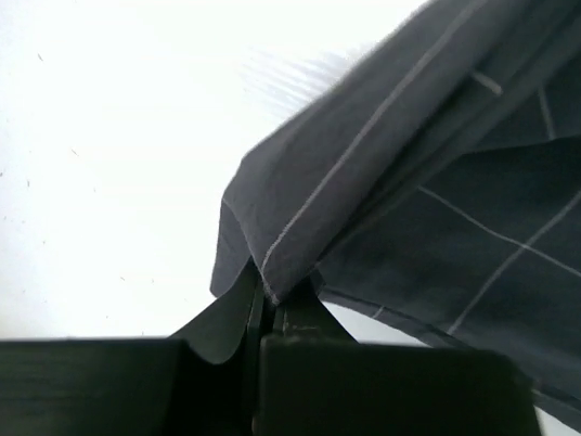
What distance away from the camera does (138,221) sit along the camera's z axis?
0.271 meters

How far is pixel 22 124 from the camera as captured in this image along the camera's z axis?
0.266m

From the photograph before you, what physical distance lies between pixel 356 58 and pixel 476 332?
0.147 meters

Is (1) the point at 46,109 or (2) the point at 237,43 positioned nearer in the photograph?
(2) the point at 237,43

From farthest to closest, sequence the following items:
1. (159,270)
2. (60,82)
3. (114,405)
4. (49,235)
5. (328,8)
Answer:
1. (49,235)
2. (159,270)
3. (60,82)
4. (328,8)
5. (114,405)

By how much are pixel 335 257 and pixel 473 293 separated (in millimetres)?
69

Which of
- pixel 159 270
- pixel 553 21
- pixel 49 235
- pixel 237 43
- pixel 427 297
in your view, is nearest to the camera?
pixel 553 21

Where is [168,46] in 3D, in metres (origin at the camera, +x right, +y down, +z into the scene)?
(-0.060, -0.084, 0.208)

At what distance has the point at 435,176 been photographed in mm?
185

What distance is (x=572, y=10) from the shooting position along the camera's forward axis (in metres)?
0.129

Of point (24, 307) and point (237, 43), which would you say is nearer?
point (237, 43)

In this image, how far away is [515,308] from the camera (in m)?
0.202

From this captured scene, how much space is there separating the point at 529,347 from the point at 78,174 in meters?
0.276

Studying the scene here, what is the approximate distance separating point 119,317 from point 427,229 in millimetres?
243

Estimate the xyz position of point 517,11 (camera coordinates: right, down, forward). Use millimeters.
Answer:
(67, -61, 124)

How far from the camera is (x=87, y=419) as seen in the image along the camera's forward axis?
0.031 m

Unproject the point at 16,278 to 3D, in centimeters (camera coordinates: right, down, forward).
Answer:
(-22.6, 5.0, 34.9)

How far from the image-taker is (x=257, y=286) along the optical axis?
0.112 meters

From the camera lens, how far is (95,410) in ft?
0.102

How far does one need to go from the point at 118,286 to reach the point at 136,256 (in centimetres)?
3.8

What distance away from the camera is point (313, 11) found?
178mm

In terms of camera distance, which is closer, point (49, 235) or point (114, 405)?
point (114, 405)

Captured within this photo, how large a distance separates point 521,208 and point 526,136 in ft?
0.115
